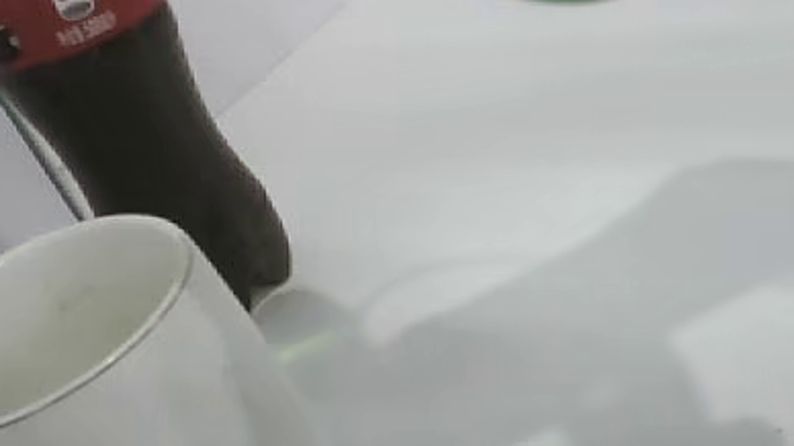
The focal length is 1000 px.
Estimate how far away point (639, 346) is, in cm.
31.5
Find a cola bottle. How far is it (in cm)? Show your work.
Position in the image: (89, 70)
Edge pixels: (18, 125), (177, 20)
Size in the image = sqrt((177 - 18)^2 + (125 - 20)^2) = 191 px
True size: about 6.5 cm
Depth = focal length * true size / size in the image = 1000 * 6.5 / 191 = 34.0 cm
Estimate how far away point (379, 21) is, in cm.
59.7
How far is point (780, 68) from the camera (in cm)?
42.8
